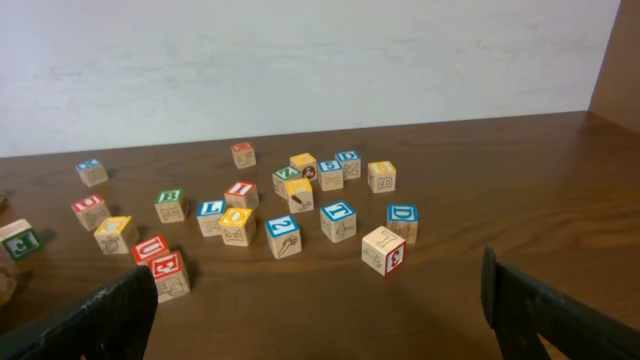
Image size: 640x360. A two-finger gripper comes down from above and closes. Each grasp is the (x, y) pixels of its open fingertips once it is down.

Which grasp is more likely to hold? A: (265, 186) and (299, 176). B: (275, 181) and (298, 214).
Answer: B

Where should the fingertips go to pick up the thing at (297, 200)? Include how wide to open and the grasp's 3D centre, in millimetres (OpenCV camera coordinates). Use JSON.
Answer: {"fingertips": [[272, 198], [314, 191]], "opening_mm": 56, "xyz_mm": [-30, 21, 424]}

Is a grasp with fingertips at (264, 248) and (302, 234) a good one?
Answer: Yes

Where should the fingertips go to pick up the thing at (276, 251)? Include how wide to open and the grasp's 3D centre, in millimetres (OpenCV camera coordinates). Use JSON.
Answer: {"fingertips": [[260, 251], [306, 235]], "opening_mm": 52, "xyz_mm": [-35, 69, 347]}

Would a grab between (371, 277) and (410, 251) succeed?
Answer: Yes

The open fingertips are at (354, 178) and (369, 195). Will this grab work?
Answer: No

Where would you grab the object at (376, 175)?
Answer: [[361, 183], [400, 181]]

